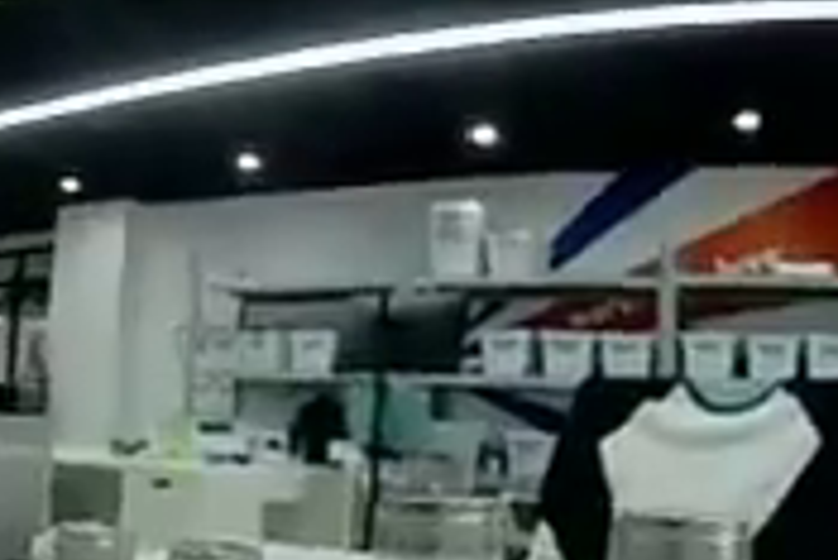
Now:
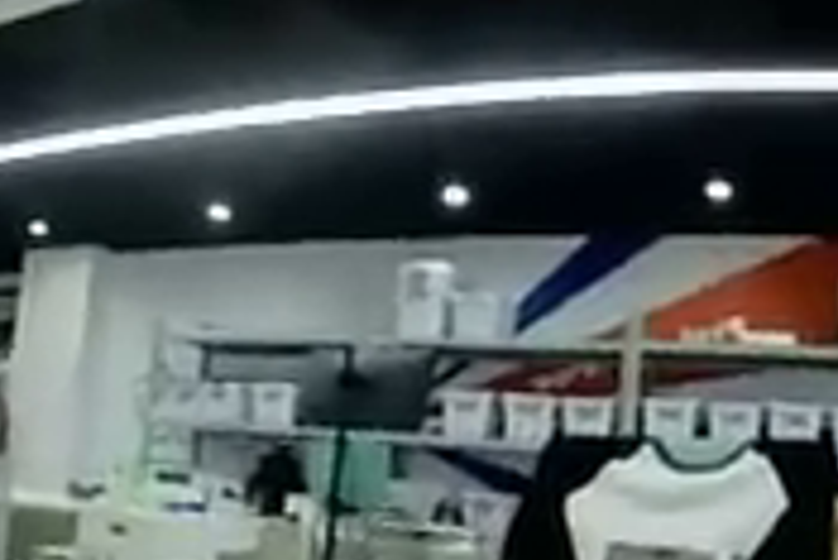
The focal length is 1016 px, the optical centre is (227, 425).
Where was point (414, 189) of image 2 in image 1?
[441, 130]
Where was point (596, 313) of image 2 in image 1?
[630, 248]
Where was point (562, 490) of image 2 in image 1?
[597, 432]
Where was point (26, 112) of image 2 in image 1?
[49, 73]
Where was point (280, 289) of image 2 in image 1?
[314, 235]
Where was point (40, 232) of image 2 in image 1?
[72, 189]
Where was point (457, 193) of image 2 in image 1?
[485, 134]
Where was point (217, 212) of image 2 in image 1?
[246, 163]
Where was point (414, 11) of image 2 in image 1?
out of view
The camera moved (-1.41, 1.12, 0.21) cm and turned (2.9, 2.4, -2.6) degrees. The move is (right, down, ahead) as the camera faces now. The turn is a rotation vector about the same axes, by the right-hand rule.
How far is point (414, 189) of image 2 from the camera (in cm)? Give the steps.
In image 1: (441, 130)
Lens distortion: too large to triangulate
Depth ≈ 558.0 cm
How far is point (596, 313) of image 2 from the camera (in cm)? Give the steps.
In image 1: (630, 248)
Lens distortion: too large to triangulate
Depth ≈ 524.9 cm
